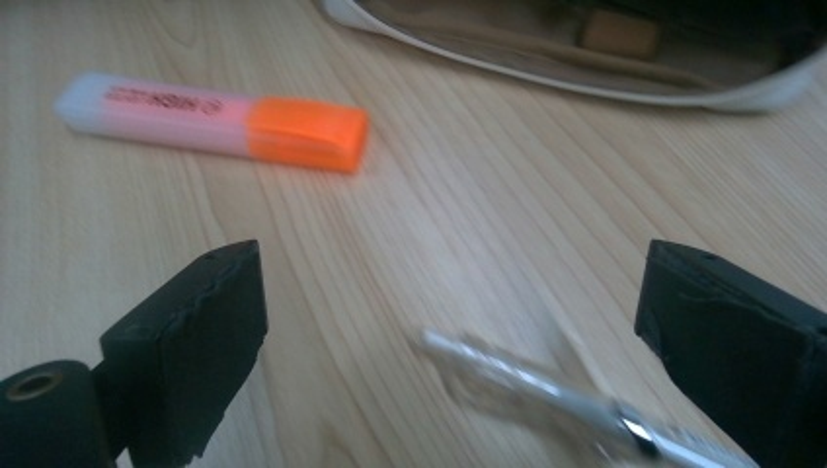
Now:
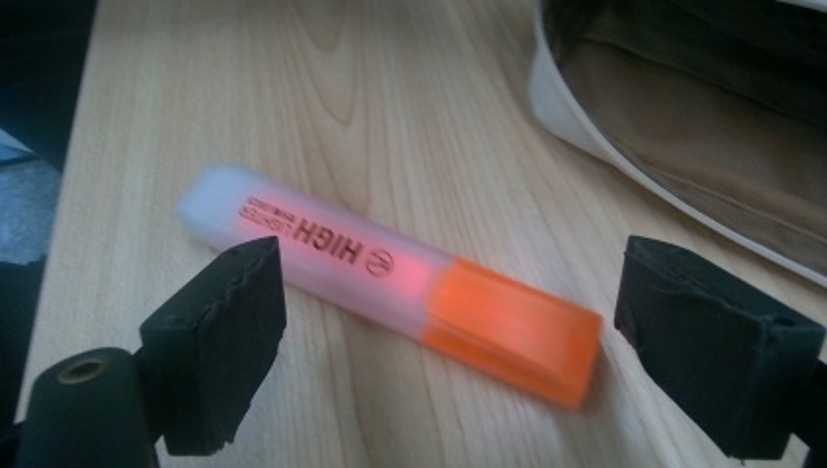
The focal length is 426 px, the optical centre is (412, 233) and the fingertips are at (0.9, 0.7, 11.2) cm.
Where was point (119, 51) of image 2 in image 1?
out of view
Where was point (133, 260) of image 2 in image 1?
[27, 157]
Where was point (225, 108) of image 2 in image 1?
[90, 49]
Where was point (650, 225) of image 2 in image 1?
[413, 70]
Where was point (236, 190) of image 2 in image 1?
[100, 83]
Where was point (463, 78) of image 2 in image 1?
[277, 2]
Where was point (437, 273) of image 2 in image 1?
[253, 104]
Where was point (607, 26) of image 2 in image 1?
out of view
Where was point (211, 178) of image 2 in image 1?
[79, 81]
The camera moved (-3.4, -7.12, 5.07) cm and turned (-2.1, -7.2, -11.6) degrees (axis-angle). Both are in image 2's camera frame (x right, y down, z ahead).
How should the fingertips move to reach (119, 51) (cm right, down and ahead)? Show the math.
Same point in image 1: out of view, so can't triangulate
Depth ≈ 17.2 cm
Right of the camera ≈ -12.0 cm
Down from the camera ≈ -7.4 cm
Offset = (right, down, depth) - fingertips = (-12.0, -7.4, 17.2) - (0.9, 0.7, 11.2) = (-12.9, -8.1, 6.0) cm
Between the fingers? no
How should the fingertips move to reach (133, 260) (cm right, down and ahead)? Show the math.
Same point in image 1: (27, 157)
Lens distortion: small
Corrected for the turn = (27, 157) rotated by (2.1, 7.2, 11.6) degrees = (133, 84)
Disparity in y = 84 - 260 = -176 px
Pixels from centre = 84 - 233 = -149 px
Depth = (focal length * move down - pixels from centre * move ahead) / disparity = (426 * (-7.12) - (-149) * 5.07) / (-176) = (-3033.12 - (-755.43)) / (-176) = -2277.69 / (-176) = 12.9 cm
Right of the camera = (x - centre x) * depth / focal length = (133 - 412) * 12.9 / 426 = -8.4 cm
Down from the camera = (y - centre y) * depth / focal length = (260 - 233) * 12.9 / 426 = 0.8 cm
Offset = (right, down, depth) - fingertips = (-8.4, 0.8, 12.9) - (0.9, 0.7, 11.2) = (-9.3, 0.1, 1.7) cm
Between the fingers? no
